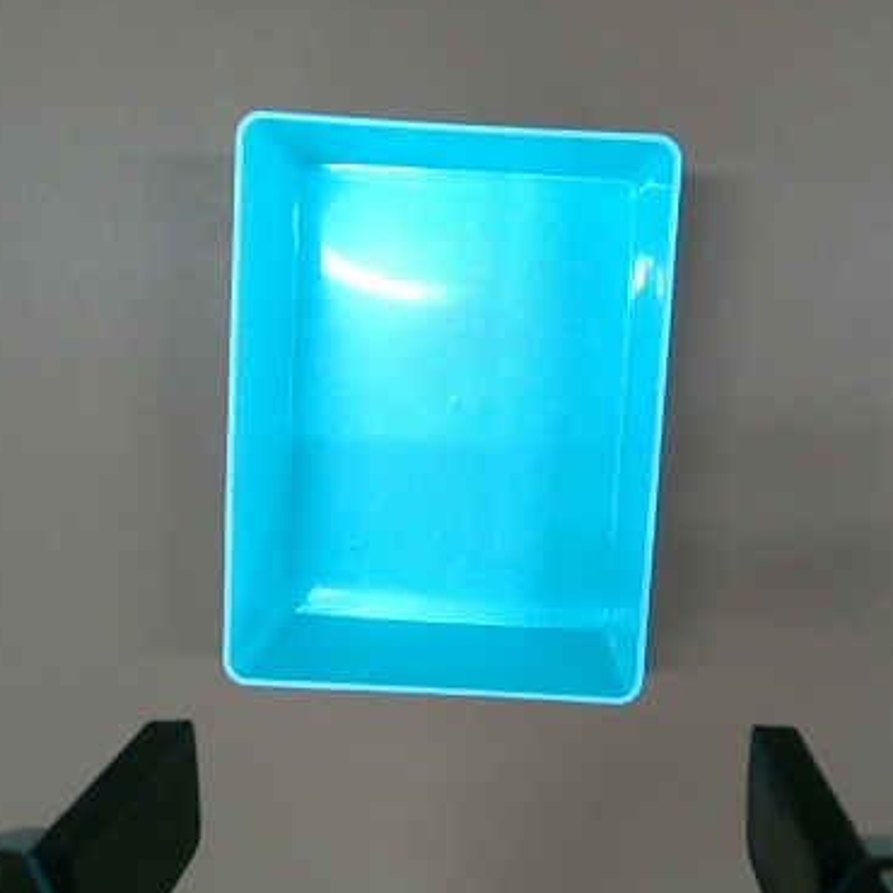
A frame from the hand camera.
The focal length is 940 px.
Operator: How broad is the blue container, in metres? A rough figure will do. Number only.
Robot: 0.25
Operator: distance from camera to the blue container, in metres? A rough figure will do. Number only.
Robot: 0.61
